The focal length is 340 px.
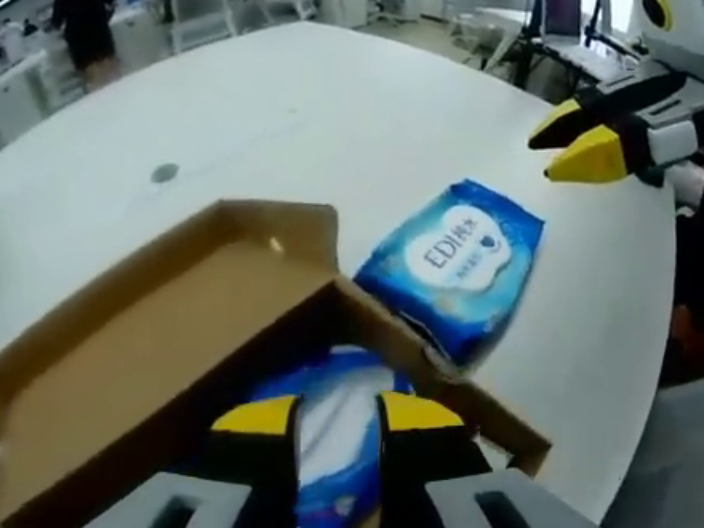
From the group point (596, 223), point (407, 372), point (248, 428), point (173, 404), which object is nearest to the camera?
point (248, 428)

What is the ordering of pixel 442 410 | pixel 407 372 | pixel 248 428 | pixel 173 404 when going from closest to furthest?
pixel 248 428
pixel 442 410
pixel 173 404
pixel 407 372

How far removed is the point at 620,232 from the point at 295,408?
1.515ft

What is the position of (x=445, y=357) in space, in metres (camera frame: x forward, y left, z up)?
(0.223, -0.065, -0.065)

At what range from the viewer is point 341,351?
0.673ft

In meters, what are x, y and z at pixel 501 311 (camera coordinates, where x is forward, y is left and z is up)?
(0.241, -0.115, -0.037)

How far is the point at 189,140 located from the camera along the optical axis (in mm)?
430

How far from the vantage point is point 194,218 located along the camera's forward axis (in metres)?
0.271

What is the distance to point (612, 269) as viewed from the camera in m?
0.309

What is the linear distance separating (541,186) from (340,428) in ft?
1.276

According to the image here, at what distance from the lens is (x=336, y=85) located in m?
0.547

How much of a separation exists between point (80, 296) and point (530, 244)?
1.316 ft

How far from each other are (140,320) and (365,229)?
22.2 cm

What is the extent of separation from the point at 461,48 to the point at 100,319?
105.71 inches

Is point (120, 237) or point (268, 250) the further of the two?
point (120, 237)

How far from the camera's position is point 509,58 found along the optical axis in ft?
5.649

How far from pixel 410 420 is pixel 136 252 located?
25.4cm

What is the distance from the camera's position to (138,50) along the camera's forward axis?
6.205 ft

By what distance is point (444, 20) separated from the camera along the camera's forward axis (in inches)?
147.83

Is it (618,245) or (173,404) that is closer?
(173,404)

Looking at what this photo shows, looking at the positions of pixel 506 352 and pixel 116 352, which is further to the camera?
pixel 506 352

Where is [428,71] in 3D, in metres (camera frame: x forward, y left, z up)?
(0.622, -0.166, 0.407)

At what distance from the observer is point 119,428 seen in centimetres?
12.5
